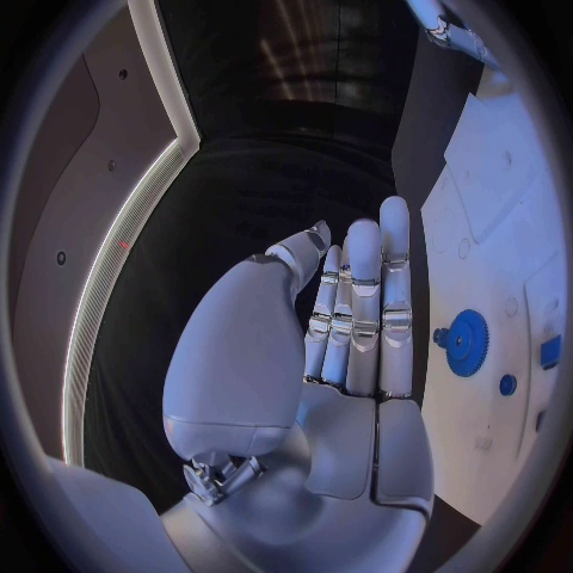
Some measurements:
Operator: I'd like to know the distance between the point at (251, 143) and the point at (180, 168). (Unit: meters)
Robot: 0.651
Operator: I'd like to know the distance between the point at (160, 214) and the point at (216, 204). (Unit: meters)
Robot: 0.524
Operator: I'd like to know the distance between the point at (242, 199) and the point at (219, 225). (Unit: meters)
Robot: 0.172
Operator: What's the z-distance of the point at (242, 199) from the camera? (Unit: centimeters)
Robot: 83.4
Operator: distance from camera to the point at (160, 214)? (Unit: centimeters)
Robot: 92.6
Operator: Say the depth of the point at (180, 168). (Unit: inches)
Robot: 42.2
